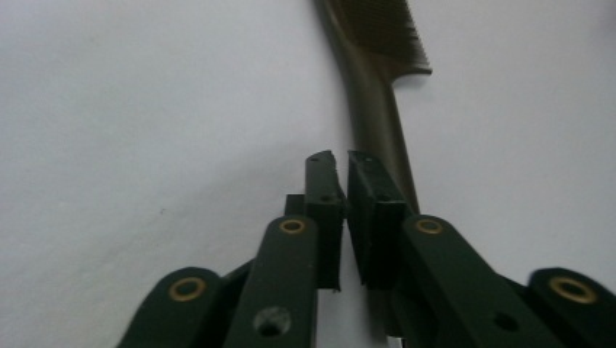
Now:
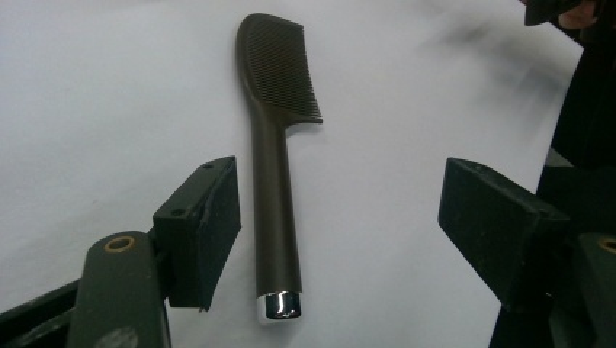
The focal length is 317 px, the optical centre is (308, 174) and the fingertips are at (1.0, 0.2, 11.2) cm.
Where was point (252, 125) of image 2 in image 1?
[342, 79]
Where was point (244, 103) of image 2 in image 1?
[328, 48]
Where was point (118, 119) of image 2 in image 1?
[169, 84]
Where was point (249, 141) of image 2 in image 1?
[342, 103]
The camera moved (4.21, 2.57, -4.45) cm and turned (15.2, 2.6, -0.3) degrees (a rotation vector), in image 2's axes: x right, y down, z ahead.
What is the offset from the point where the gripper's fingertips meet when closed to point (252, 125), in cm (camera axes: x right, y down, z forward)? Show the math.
In image 1: (342, 79)
Lens distortion: small
Corrected for the turn = (342, 79) rotated by (-15.2, -2.6, 0.3) degrees = (327, 166)
Shift in x = 327 - 252 = 75 px
Pixels from centre = 327 - 308 = 19 px
Depth = (focal length · move right - pixels from centre · move ahead) / shift = (317 · 4.21 - 19 · (-4.45)) / 75 = (1334.57 - (-84.55)) / 75 = 1419.12 / 75 = 18.9 cm
Right of the camera = (x - centre x) · depth / focal length = (252 - 308) · 18.9 / 317 = -3.3 cm
Down from the camera = (y - centre y) · depth / focal length = (125 - 174) · 18.9 / 317 = -2.9 cm
Offset = (right, down, depth) - fingertips = (-3.3, -2.9, 18.9) - (1.0, 0.2, 11.2) = (-4.3, -3.1, 7.7) cm
If I closed now, would that point be between the fingertips? no
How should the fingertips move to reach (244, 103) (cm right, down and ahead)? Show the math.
In image 1: (328, 48)
Lens distortion: small
Corrected for the turn = (328, 48) rotated by (-15.2, -2.6, 0.3) degrees = (313, 138)
Shift in x = 313 - 244 = 69 px
Pixels from centre = 313 - 308 = 5 px
Depth = (focal length · move right - pixels from centre · move ahead) / shift = (317 · 4.21 - 5 · (-4.45)) / 69 = (1334.57 - (-22.25)) / 69 = 1356.82 / 69 = 19.7 cm
Right of the camera = (x - centre x) · depth / focal length = (244 - 308) · 19.7 / 317 = -4.0 cm
Down from the camera = (y - centre y) · depth / focal length = (103 - 174) · 19.7 / 317 = -4.4 cm
Offset = (right, down, depth) - fingertips = (-4.0, -4.4, 19.7) - (1.0, 0.2, 11.2) = (-5.0, -4.6, 8.5) cm
If I closed now, would that point be between the fingertips? no
